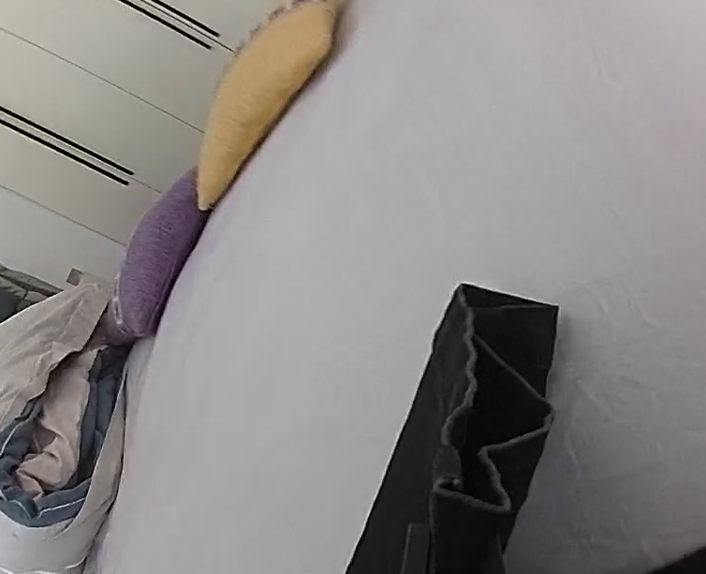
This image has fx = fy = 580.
Prompt: Is the surface at (379,413) further back in the scene than the surface at (598,185)? (yes/no)
Response: Yes

Prompt: Need to know the nearer one: the purple pillow at (161,263) or the yellow pillow at (272,67). Answer in a sentence.
Response: For the purple pillow at (161,263) versus the yellow pillow at (272,67), closer to the camera is the yellow pillow.

Prompt: 69 in — is the rolled duvet at (14,478) closer than that to the camera? (yes/no)
Response: Yes

